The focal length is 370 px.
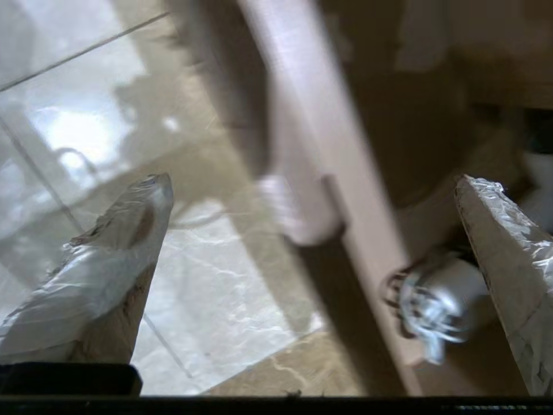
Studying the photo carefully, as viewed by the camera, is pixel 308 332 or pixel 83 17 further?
pixel 308 332

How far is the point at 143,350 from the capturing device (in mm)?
581

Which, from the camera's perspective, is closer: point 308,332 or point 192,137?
point 192,137

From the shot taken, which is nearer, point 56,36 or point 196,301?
point 56,36

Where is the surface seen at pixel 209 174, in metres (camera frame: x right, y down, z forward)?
(-0.091, -0.044, 0.508)

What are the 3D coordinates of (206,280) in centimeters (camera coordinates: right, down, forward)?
(-10.4, 11.1, 55.6)

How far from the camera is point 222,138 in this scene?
49.8 centimetres

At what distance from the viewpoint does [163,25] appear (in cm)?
44.4

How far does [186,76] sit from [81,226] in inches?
9.62

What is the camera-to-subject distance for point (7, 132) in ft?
1.486

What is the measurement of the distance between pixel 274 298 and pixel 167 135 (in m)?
0.295

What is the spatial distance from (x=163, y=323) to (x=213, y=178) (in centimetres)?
23.9

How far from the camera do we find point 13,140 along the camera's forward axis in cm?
45.7

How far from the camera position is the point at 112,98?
0.458 metres

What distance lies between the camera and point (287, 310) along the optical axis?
23.62 inches

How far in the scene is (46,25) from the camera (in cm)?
42.4

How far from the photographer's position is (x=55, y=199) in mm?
485

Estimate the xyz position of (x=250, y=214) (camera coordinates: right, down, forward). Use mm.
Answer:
(-36, 11, 537)

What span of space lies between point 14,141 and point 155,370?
388 millimetres

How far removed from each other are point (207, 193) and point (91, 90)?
18.8cm

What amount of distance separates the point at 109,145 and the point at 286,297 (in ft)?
1.119
